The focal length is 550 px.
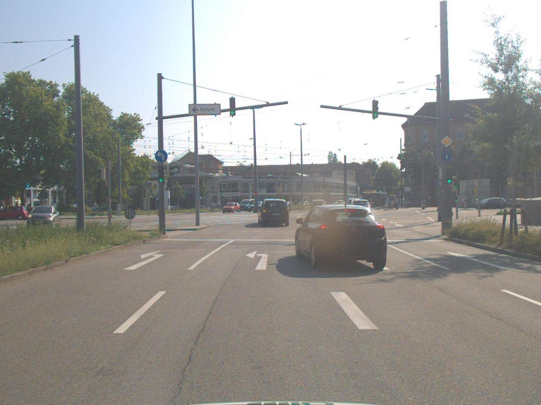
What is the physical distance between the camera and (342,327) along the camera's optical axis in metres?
6.76

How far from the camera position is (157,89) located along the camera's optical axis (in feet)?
83.8

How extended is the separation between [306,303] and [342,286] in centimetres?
188

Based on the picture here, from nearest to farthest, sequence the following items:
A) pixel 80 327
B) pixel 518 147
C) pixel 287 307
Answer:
pixel 80 327, pixel 287 307, pixel 518 147

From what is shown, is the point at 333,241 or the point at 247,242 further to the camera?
the point at 247,242

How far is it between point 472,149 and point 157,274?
13.7m

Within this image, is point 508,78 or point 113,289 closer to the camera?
point 113,289

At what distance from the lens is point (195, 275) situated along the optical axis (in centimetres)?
1143

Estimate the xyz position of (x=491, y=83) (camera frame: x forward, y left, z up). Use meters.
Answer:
(18.69, -7.51, 3.87)

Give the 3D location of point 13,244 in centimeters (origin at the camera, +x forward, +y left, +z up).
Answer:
(1398, 663, -103)

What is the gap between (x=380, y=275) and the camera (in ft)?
37.9

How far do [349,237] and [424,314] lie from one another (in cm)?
412

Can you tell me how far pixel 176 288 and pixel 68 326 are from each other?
2.97m

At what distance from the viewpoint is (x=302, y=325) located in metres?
6.86

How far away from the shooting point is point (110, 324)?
665 centimetres

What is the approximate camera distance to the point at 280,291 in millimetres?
9395

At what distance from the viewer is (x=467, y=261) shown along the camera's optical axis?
569 inches

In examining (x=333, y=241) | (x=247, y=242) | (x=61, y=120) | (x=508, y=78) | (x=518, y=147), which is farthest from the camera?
(x=61, y=120)

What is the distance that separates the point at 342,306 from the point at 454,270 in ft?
17.7

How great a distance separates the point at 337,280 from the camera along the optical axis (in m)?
10.7

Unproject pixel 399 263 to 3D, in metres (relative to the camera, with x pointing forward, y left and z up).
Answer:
(13.98, -3.28, -1.47)

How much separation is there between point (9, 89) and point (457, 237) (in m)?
70.1

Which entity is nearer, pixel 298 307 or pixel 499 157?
pixel 298 307
